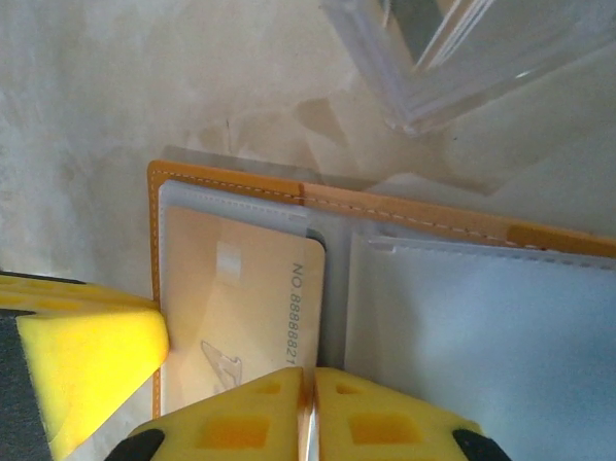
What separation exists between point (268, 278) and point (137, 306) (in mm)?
48

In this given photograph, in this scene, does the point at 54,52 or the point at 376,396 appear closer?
the point at 376,396

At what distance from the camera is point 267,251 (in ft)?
0.312

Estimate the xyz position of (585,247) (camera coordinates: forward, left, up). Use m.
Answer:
(0.062, -0.043, -0.003)

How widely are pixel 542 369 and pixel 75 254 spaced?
183 millimetres

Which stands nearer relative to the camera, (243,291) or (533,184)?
(533,184)

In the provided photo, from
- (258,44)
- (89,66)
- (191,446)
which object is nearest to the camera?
(191,446)

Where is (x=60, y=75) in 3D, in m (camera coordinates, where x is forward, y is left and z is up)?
(0.164, 0.101, 0.063)

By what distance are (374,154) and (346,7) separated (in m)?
0.030

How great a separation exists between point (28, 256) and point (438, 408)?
230mm

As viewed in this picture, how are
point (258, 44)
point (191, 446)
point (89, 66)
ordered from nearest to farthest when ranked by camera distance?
point (191, 446) → point (258, 44) → point (89, 66)

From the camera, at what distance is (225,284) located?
4.10 inches

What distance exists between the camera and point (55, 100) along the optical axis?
0.170m

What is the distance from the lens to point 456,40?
0.069m

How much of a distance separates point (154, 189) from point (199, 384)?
6.2 cm

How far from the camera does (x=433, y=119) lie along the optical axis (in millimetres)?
74

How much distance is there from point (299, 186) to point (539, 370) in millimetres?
59

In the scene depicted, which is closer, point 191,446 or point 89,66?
point 191,446

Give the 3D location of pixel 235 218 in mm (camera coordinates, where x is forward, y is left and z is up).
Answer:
(101, 18, 3)

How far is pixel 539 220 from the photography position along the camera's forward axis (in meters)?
0.066

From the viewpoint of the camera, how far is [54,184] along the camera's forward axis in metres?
0.183

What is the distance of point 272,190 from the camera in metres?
0.098

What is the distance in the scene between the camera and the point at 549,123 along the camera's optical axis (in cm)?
6.3
